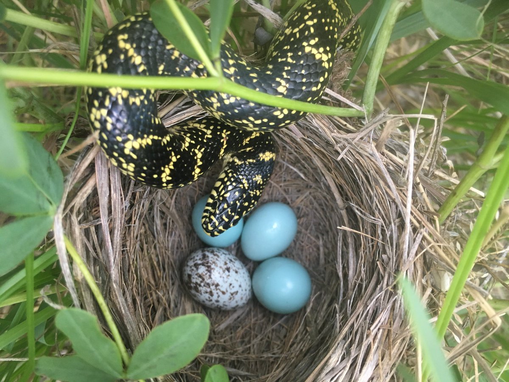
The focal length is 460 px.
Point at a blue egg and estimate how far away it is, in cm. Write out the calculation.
Location: (269, 231)
Endpoints: (246, 257), (289, 206)
Size in pixels = √((289 − 246)² + (257 − 206)²) = 67 px
True size ≈ 1.9 cm
Distance = focal length × true size ÷ size in pixels = 460 × 1.9 ÷ 67 = 13.0 cm
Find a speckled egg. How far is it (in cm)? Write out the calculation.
Location: (216, 278)
Endpoints: (186, 259), (249, 299)
Size in pixels = √((249 − 186)² + (299 − 259)²) = 75 px
True size ≈ 2.1 cm
Distance = focal length × true size ÷ size in pixels = 460 × 2.1 ÷ 75 = 12.9 cm
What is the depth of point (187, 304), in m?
0.136
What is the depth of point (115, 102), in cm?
9.0
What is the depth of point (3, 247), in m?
0.074
